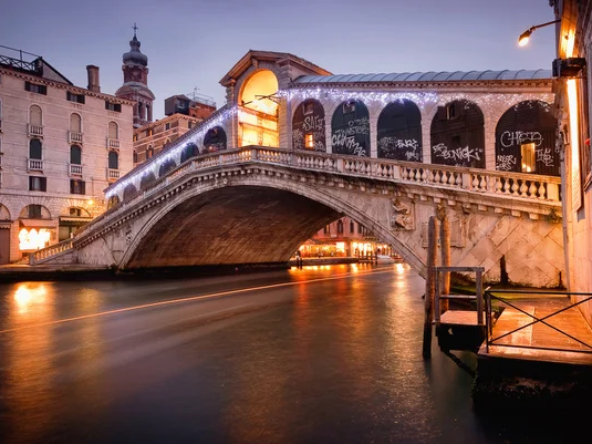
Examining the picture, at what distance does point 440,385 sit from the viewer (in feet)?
23.8

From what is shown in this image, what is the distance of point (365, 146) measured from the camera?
20.4 metres

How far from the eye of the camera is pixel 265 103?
2883 cm

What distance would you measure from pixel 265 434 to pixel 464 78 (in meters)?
16.0

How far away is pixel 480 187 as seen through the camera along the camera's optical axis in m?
13.9

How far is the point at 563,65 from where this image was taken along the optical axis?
297 inches

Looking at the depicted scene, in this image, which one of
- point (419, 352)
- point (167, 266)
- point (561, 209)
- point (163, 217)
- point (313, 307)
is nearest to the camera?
point (419, 352)

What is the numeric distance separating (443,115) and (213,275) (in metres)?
20.3

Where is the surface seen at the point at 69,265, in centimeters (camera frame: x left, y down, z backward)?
(1487, 283, -2908)

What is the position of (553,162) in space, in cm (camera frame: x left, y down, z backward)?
(-893, -207, -1546)

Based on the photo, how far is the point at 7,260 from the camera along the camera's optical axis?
32805 millimetres

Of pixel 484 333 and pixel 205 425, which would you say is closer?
pixel 205 425

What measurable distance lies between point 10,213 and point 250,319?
1103 inches

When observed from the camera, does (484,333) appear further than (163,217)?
No

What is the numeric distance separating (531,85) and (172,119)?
134 feet

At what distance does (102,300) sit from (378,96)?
14583mm

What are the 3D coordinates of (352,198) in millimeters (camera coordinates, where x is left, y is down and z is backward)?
(-2258, -932, -17827)

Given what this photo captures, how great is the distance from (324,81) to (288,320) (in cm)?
1329

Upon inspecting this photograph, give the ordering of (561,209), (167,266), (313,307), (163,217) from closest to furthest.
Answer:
1. (561,209)
2. (313,307)
3. (163,217)
4. (167,266)

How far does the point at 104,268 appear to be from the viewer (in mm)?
28689

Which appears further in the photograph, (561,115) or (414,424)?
(561,115)

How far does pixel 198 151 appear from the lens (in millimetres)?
29694

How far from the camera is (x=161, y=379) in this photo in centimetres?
757
